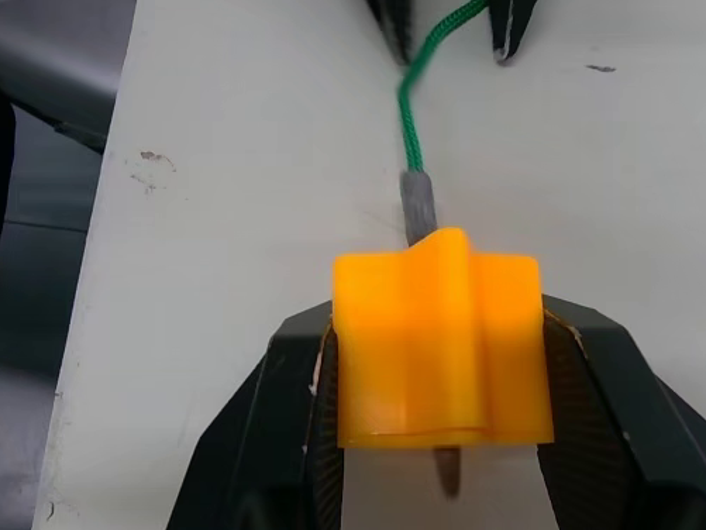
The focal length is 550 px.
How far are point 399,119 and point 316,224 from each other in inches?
1.14

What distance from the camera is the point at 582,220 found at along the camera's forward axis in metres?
0.107

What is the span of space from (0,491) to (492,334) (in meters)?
0.248

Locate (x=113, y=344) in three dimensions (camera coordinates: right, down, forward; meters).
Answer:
(-0.043, 0.014, 0.100)

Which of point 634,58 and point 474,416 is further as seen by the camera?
point 634,58

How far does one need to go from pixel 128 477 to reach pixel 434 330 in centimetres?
5.8

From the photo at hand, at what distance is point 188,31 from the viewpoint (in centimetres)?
12.2

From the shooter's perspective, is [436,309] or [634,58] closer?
[436,309]

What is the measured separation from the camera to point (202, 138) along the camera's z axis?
113mm

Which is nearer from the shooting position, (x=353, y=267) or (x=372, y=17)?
(x=353, y=267)

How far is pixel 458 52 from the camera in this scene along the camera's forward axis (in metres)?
0.119

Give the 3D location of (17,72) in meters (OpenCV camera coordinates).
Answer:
(-0.171, -0.098, 0.286)

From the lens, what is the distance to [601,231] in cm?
10.6

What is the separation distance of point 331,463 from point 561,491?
1.29 inches

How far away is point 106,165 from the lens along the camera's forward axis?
0.365ft

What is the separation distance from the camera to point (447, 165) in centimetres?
11.1

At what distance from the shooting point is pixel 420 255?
0.081 m

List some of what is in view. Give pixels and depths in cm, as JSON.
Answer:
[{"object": "orange-yellow block", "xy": [440, 350], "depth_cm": 7.6}]
